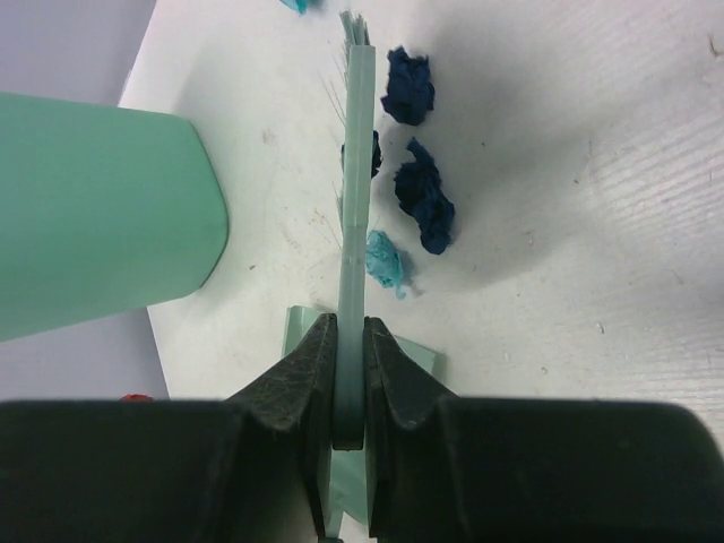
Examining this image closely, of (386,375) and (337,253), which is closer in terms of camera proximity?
(386,375)

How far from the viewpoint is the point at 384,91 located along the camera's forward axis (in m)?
0.280

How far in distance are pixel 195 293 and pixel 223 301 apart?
85mm

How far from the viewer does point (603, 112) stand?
0.188m

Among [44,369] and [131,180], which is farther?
[44,369]

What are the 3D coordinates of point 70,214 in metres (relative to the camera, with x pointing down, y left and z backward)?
(-0.046, 0.241, -0.367)

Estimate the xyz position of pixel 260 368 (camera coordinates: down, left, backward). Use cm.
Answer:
(10.2, 10.3, -46.3)

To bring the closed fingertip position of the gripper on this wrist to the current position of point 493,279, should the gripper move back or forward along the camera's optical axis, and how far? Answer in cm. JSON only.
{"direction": "forward", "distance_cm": 9.1}

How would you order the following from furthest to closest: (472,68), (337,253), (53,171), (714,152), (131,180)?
1. (131,180)
2. (53,171)
3. (337,253)
4. (472,68)
5. (714,152)

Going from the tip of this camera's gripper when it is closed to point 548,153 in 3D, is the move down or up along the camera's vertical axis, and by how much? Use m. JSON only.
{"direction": "up", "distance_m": 0.074}

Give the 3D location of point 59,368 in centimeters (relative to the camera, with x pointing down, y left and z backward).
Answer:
(15.3, 46.7, -68.6)

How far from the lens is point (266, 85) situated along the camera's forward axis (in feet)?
1.246

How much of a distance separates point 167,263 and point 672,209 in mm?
416

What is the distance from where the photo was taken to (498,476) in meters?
0.031

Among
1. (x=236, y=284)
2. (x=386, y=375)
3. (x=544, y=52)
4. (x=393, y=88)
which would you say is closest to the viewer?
(x=386, y=375)

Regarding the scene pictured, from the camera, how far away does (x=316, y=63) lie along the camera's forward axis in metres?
0.326

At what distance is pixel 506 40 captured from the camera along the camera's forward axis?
0.707ft

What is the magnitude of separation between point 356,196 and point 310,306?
241 millimetres

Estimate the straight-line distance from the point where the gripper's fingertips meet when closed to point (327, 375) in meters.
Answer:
0.048

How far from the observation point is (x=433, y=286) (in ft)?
0.893

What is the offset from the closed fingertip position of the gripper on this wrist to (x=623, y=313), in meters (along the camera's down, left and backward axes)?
(0.000, -0.118, -0.044)

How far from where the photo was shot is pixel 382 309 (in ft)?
1.015

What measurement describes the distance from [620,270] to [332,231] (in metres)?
0.202

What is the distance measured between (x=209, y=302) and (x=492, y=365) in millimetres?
389

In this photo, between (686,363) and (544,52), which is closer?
(686,363)

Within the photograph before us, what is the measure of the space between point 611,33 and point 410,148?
0.352 feet

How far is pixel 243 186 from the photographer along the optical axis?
435 millimetres
